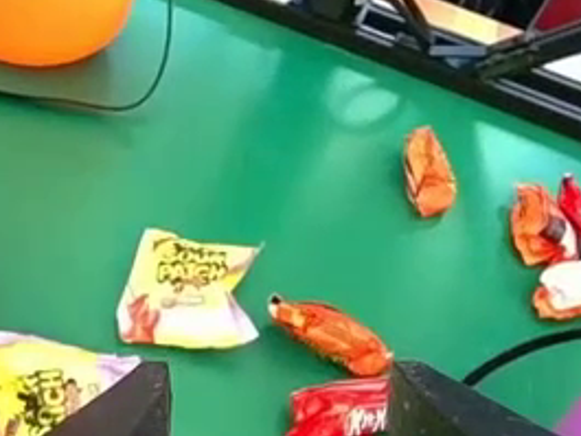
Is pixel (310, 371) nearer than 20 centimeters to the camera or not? no
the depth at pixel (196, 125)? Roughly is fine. The distance from the camera to pixel (196, 125) is 51 centimeters.
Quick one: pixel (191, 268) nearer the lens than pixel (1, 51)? yes
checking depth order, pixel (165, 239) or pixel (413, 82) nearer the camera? Looking at pixel (165, 239) and pixel (413, 82), the camera sits closer to pixel (165, 239).
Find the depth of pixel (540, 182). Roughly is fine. The distance from the camera to pixel (540, 182) is 59 centimeters.
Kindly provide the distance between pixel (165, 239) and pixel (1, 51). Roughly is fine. The estimated distance from pixel (1, 51) to pixel (165, 239) is 19 centimeters.
